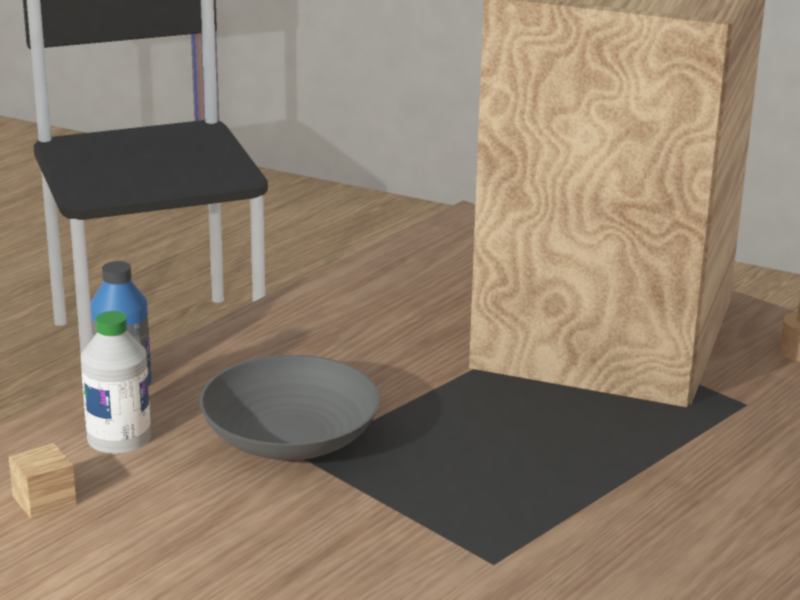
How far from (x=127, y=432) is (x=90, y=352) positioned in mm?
91

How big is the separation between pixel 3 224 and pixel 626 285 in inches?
117.34

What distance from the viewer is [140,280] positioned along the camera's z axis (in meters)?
4.153

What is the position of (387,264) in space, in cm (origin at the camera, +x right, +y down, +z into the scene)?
(-1.6, -4.4, 209.8)

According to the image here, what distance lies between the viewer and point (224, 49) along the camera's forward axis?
15.464ft

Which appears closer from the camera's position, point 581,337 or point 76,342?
point 581,337

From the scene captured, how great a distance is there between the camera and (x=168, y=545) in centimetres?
155.2

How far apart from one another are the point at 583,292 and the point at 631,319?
58 mm

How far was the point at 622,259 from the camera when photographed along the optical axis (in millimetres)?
1745

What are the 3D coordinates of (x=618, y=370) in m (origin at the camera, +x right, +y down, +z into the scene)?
(0.234, 0.076, 1.802)

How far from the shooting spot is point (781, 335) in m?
1.906

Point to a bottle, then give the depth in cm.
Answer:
[115,387], 165.9 cm

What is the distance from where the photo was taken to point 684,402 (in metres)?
1.792

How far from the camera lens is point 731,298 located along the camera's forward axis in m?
2.028

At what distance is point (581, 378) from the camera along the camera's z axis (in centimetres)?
182.1

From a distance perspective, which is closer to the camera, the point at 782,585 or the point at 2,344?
the point at 782,585

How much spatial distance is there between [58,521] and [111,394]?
0.473 ft
